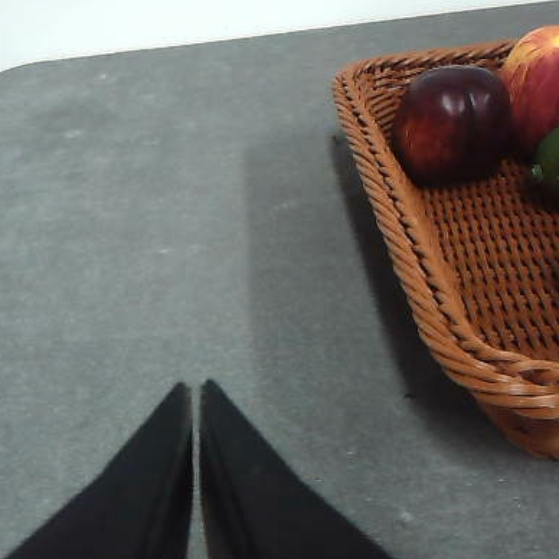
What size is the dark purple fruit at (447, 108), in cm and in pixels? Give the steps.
Real span ~ 6.4 cm
Edges: (441, 66), (460, 183)
Span in the image = sqrt((460 - 441)**2 + (183 - 66)**2) = 119 px
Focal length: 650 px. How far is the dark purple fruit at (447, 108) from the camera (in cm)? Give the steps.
Distance = focal length * real span / span in the image = 650 * 6.4 / 119 = 35.0 cm
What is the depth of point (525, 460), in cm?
23.3
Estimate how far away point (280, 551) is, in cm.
7.1
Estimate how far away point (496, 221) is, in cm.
33.8
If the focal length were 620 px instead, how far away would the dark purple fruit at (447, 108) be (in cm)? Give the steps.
Distance = focal length * real span / span in the image = 620 * 6.4 / 119 = 33.3 cm
